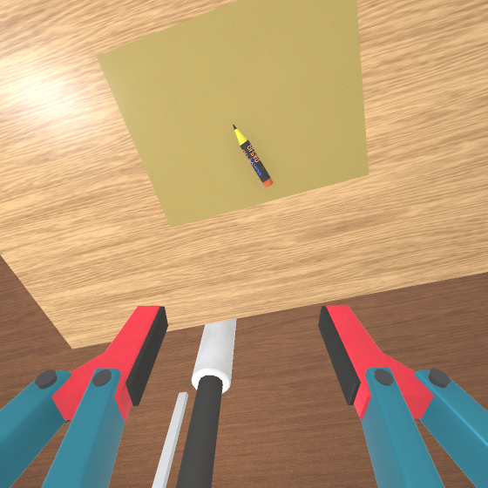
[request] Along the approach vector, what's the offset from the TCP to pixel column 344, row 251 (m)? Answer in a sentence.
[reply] Moving straight along its axis, the tool tip reaches the level of pixel column 344, row 251 after 0.298 m.
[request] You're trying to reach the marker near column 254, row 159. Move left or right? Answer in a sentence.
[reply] With the gripper as reference, the marker near column 254, row 159 sits to the right.
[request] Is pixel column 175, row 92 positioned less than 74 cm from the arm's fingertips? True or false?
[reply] true
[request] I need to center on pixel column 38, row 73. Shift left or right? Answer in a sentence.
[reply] To grasp pixel column 38, row 73, the jaws have to slide left.
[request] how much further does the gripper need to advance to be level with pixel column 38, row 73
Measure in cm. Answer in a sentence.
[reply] Depth-wise, along the approach, pixel column 38, row 73 lies in front of the fingers by 32.2 cm.
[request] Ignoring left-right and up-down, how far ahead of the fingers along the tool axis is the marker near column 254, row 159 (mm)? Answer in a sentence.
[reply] Only counting the approach direction, the marker near column 254, row 159 is forward of the fingertip plane by 292 mm.
